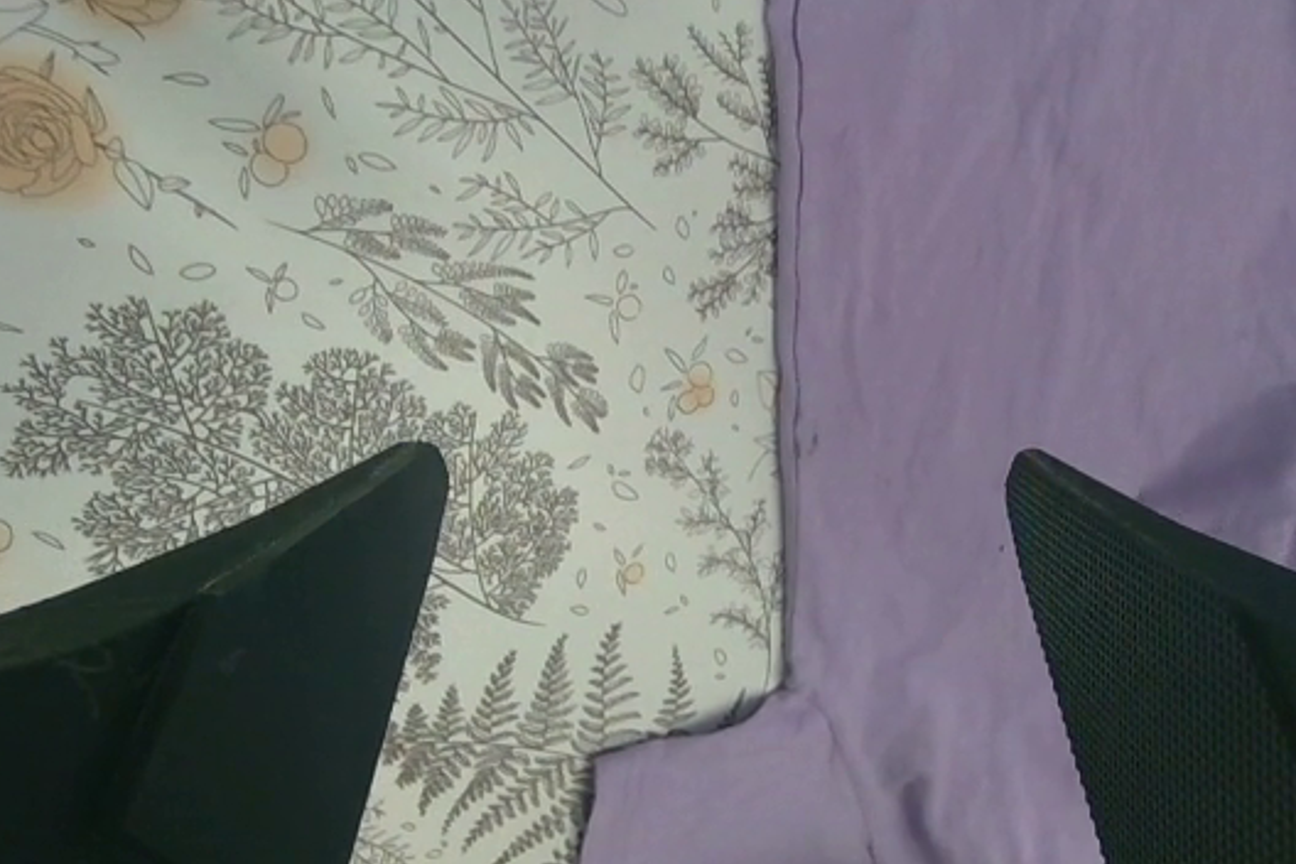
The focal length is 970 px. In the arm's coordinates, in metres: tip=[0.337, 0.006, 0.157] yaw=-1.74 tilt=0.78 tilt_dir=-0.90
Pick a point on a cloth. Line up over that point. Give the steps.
Cloth: at (1115, 18)
Where the gripper would land: (440, 275)
Error right in the picture ≈ 0.262 m
Error up in the picture ≈ 0.068 m
Picture right, in the arm's axes = (cos(yaw), sin(yaw)) = (cos(-1.74), sin(-1.74)) = (-0.168, -0.986)
Picture up, in the arm's axes = (-sin(yaw), cos(yaw)) = (0.986, -0.168)
Move = error right × picture right + error up × picture up = 0.262 × (-0.168, -0.986) + 0.068 × (0.986, -0.168) = (0.023, -0.270) m
Goal = tip + move = (0.337, 0.006) + (0.023, -0.270) = (0.360, -0.264) m
Length of the move = √(0.023² + (-0.270)²) = 0.271 m
Lined up to begin with (within 0.02 m)? 0.271 ≥ 0.02, so no
